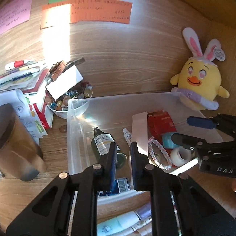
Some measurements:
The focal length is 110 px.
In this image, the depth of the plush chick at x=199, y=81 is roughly 24.2 centimetres.
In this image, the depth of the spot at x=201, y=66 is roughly 23.0 centimetres.
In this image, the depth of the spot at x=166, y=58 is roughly 29.6 centimetres.
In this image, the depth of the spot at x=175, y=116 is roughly 26.5 centimetres.
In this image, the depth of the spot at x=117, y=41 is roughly 22.7 centimetres.
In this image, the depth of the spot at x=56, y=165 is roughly 16.9 centimetres.
